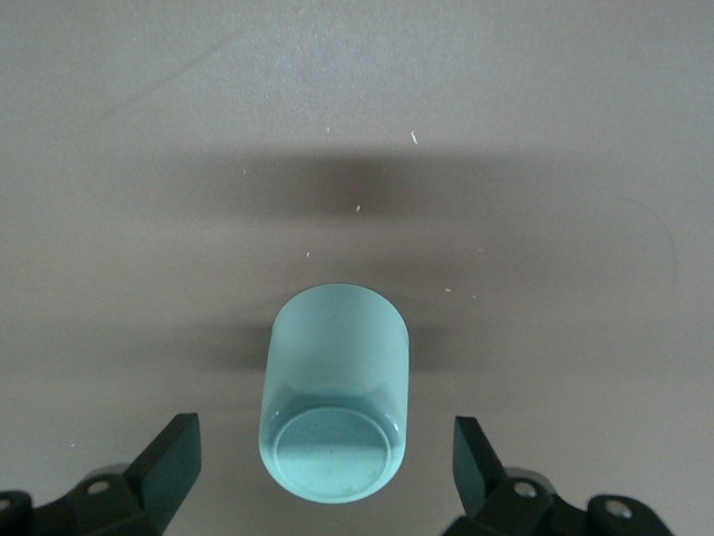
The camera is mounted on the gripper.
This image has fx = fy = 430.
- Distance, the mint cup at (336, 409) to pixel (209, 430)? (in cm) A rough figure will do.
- ~14 cm
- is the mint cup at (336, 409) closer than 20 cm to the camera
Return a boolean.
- True
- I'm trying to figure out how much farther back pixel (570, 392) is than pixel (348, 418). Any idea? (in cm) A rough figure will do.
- 10 cm, approximately.
